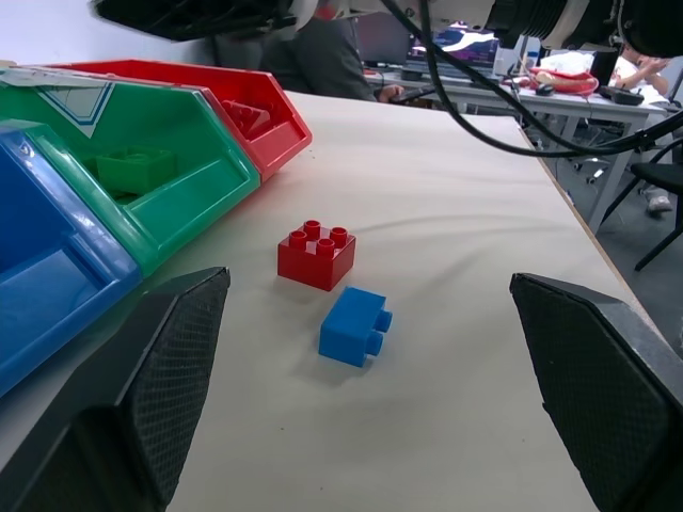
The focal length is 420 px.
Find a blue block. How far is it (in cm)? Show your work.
Position in the image: (352, 330)
Edges: (326, 317), (382, 335)
Span in the image = √((382 - 326)² + (335 - 317)²) = 59 px
Real span ≈ 2.4 cm
Depth = focal length · real span / span in the image = 420 · 2.4 / 59 = 17.1 cm
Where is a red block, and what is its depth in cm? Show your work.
Position in the image: (316, 255)
Edges: (280, 242), (352, 265)
Span in the image = √((352 - 280)² + (265 - 242)²) = 76 px
Real span ≈ 4.1 cm
Depth = focal length · real span / span in the image = 420 · 4.1 / 76 = 22.7 cm
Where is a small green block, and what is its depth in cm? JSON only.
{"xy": [136, 170], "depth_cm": 23.7}
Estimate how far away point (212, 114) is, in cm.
24.6
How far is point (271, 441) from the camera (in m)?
0.133
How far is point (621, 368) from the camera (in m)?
0.065
